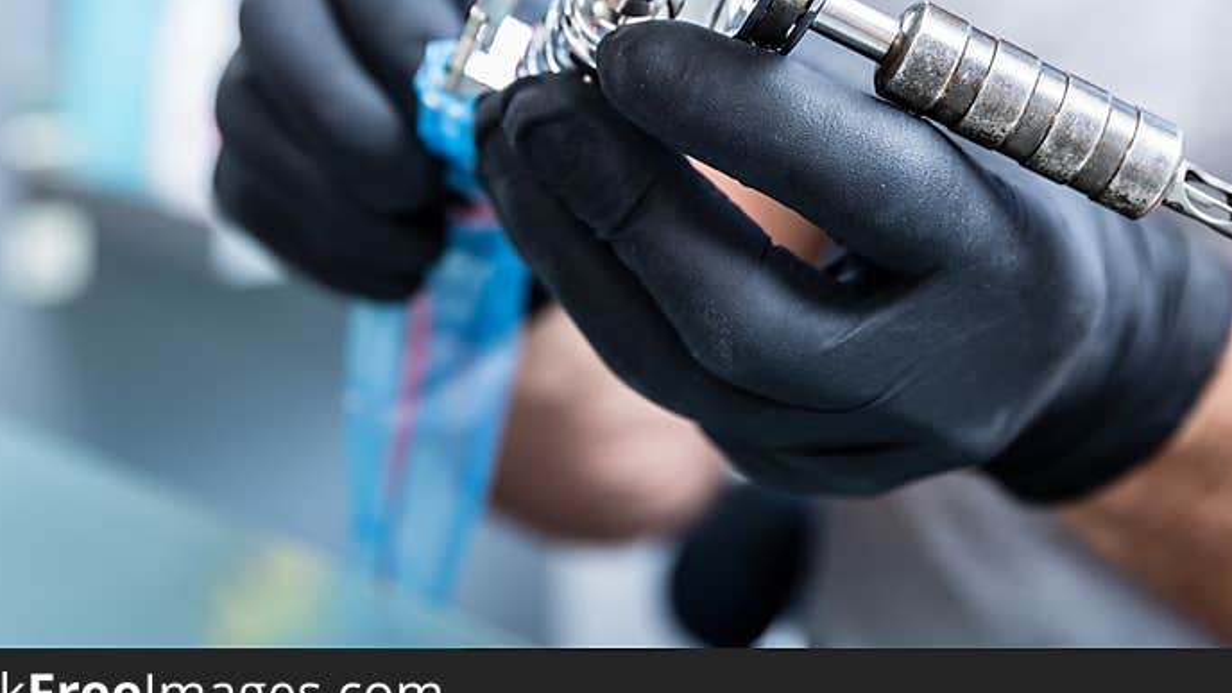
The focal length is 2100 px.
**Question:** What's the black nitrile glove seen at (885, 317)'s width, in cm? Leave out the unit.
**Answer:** 9

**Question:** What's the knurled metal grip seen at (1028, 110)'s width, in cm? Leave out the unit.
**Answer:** 2

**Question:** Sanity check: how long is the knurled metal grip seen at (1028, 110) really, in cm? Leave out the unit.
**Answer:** 6

